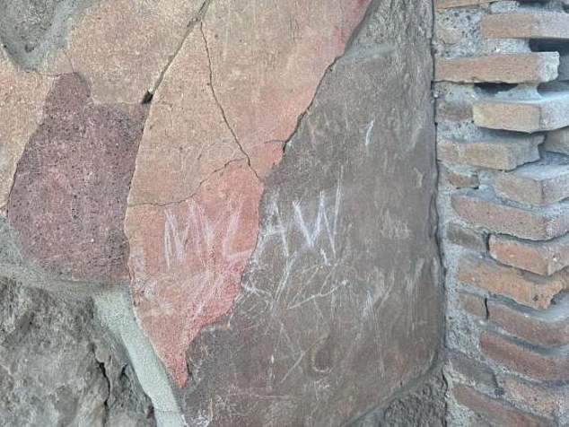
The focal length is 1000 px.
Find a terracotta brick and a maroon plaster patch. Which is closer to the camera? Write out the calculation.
Terracotta brick: at (500, 68), depth ≈ 162.9 cm
Maroon plaster patch: at (76, 184), depth ≈ 134.5 cm
Comparison: 134.5 < 162.9
Answer: maroon plaster patch
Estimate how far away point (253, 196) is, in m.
1.504
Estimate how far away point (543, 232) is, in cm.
162.1
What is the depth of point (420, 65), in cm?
170.2
